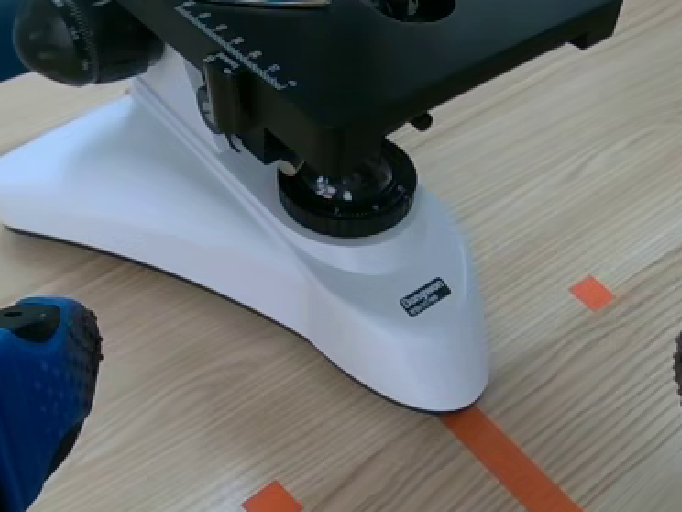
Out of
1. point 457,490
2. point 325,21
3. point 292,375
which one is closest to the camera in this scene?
point 325,21

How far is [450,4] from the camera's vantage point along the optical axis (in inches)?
10.31

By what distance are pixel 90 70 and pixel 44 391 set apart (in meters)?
0.255

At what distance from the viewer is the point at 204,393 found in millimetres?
353

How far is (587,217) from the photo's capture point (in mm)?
449

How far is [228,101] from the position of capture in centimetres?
23.8

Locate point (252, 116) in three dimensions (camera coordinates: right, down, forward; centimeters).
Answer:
(-2.9, -4.5, 24.1)

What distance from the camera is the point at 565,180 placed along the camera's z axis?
472 millimetres

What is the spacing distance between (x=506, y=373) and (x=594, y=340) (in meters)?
0.055

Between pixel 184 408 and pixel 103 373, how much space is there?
4.8 centimetres

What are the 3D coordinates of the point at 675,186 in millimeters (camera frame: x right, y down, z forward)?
(215, -44, 472)

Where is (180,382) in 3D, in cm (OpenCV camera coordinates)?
(-8.1, 6.4, 35.7)

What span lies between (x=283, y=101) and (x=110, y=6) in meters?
0.133

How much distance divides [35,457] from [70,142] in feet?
1.101

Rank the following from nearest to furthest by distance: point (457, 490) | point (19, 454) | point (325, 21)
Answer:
point (19, 454), point (325, 21), point (457, 490)

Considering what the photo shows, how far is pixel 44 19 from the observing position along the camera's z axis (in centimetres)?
31.1

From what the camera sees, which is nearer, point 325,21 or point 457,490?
point 325,21

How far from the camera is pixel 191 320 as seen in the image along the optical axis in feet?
1.261

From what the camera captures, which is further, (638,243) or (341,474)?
(638,243)

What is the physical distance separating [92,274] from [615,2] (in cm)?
29.1

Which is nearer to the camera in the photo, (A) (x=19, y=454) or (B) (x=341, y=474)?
(A) (x=19, y=454)

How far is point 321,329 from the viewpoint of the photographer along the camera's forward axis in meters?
0.333

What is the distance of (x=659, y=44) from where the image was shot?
58.9 centimetres
